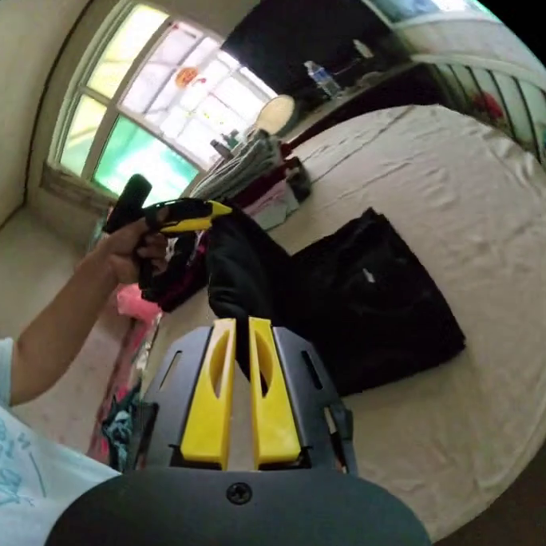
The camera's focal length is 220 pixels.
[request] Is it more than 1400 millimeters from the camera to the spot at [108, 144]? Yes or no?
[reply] yes
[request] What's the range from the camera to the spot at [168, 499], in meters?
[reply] 0.029 meters
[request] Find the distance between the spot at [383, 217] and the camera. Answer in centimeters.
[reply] 43.6 centimeters
